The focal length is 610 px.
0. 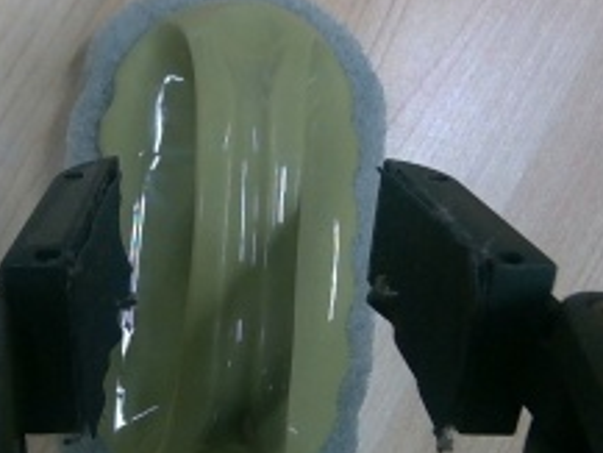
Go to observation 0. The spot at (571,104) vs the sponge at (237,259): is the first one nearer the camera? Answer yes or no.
no

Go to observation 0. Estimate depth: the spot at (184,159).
The distance between the lens and the spot at (184,159) is 5 in.

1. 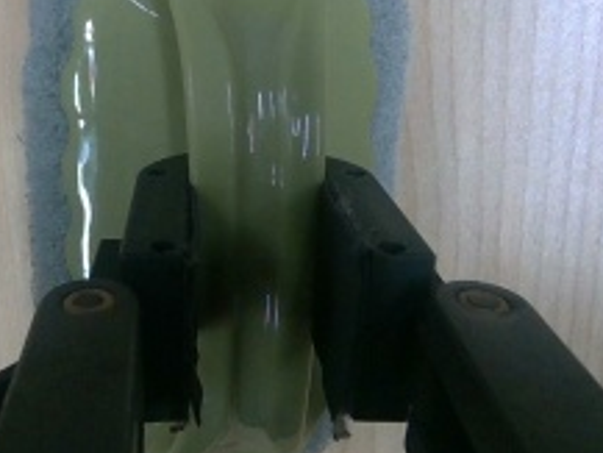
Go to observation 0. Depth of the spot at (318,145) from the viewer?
The spot at (318,145) lies at roughly 5 in from the camera.

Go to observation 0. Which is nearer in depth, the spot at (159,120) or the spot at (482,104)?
Of the spot at (159,120) and the spot at (482,104), the camera is closer to the spot at (159,120).

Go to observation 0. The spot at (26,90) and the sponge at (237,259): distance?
Taking depth into account, the spot at (26,90) and the sponge at (237,259) are 3 in apart.

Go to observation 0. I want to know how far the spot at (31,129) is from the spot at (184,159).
The Euclidean distance from the spot at (31,129) to the spot at (184,159) measures 2 in.

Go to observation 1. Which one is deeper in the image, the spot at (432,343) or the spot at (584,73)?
In terms of distance to the camera, between the spot at (584,73) and the spot at (432,343) the larger belongs to the spot at (584,73).

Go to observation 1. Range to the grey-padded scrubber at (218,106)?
In camera coordinates, the grey-padded scrubber at (218,106) has a depth of 4 in.

